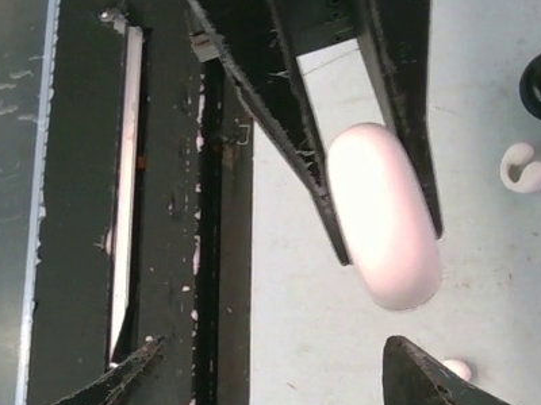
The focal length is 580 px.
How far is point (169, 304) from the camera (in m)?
0.361
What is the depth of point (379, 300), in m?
0.158
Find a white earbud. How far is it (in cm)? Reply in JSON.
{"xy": [536, 174], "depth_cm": 29.9}
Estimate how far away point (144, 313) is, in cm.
36.5
